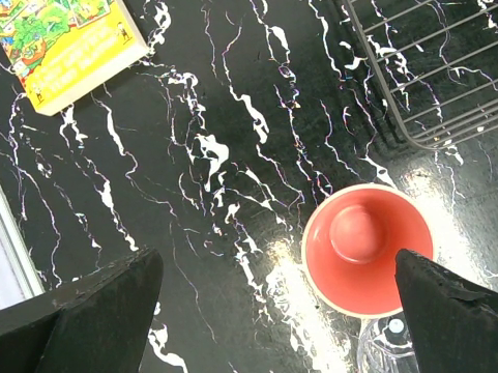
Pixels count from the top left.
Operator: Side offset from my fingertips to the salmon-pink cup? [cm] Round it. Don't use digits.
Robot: right seven centimetres
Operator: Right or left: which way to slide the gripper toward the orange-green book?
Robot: left
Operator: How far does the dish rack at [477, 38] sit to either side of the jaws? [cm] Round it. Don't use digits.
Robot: right eighteen centimetres
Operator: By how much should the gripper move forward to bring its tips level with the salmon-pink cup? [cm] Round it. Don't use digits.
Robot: fifteen centimetres
